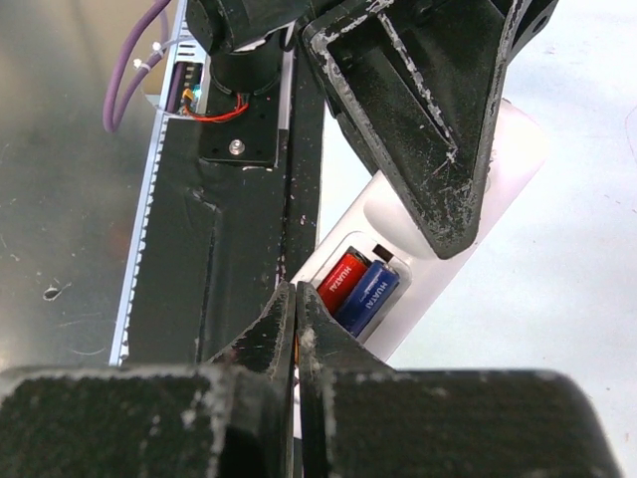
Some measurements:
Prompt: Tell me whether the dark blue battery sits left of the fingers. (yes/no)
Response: no

